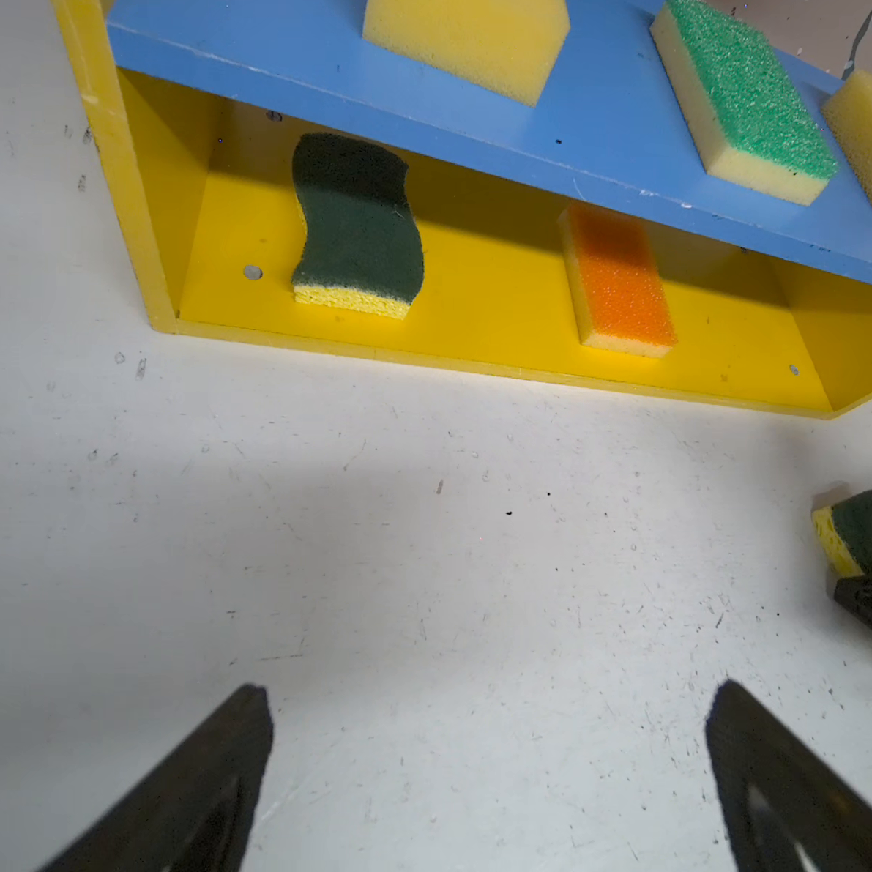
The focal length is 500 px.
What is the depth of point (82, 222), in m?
0.27
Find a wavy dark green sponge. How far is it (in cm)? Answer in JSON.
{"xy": [356, 221], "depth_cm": 28.7}
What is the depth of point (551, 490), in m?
0.30
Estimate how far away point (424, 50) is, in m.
0.18
